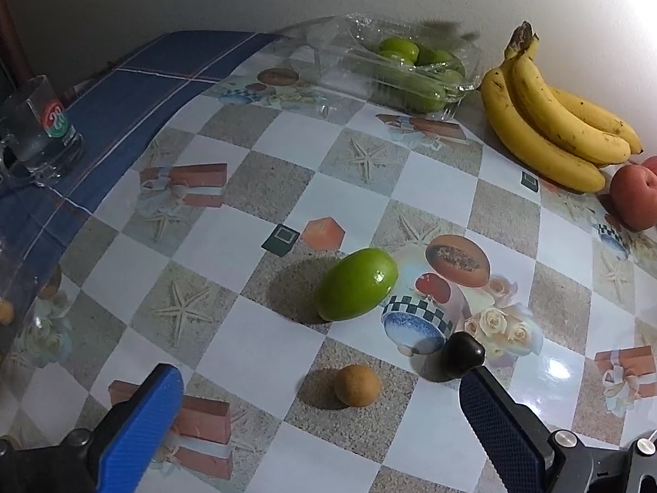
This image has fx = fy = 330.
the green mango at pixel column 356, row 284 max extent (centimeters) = 6
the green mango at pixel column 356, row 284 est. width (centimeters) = 4
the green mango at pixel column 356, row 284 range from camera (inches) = 8
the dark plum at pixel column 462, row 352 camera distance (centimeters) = 19
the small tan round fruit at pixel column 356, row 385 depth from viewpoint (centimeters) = 18
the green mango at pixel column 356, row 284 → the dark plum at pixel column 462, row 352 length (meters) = 0.08
